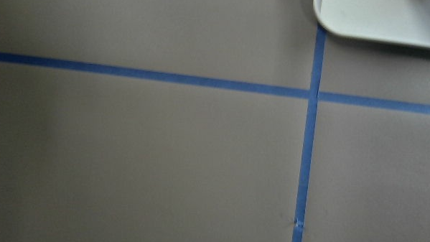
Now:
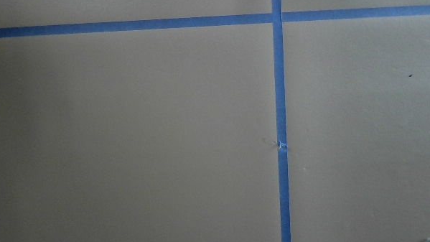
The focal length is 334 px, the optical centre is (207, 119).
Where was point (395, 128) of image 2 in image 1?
[415, 227]
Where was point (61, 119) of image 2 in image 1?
[82, 156]
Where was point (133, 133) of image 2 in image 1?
[152, 183]
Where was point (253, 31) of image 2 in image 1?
[288, 104]
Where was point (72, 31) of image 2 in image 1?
[112, 73]
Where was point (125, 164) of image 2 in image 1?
[137, 213]
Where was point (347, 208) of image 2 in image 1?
out of view
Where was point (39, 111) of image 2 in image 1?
[63, 144]
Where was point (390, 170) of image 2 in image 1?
out of view
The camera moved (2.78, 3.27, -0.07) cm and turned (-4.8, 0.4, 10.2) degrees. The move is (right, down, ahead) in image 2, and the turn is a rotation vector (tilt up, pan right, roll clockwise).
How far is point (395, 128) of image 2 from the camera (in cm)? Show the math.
Same point in image 1: (415, 227)
Lens distortion: small
With the camera's turn undone = (415, 227) rotated by (4.8, -0.4, -10.2) degrees = (421, 160)
Shift in y = 160 - 128 = 32 px
Pixels from centre = 160 - 119 = 41 px
Depth = (focal length * move down - pixels from centre * move ahead) / shift = (334 * 3.27 - 41 * (-0.07)) / 32 = (1092.18 - (-2.87)) / 32 = 1095.05 / 32 = 34.2 cm
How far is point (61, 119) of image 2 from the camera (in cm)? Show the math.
Same point in image 1: (82, 156)
Lens distortion: small
With the camera's turn undone = (82, 156) rotated by (4.8, -0.4, -10.2) degrees = (86, 150)
Shift in y = 150 - 119 = 31 px
Pixels from centre = 150 - 119 = 31 px
Depth = (focal length * move down - pixels from centre * move ahead) / shift = (334 * 3.27 - 31 * (-0.07)) / 31 = (1092.18 - (-2.17)) / 31 = 1094.35 / 31 = 35.3 cm
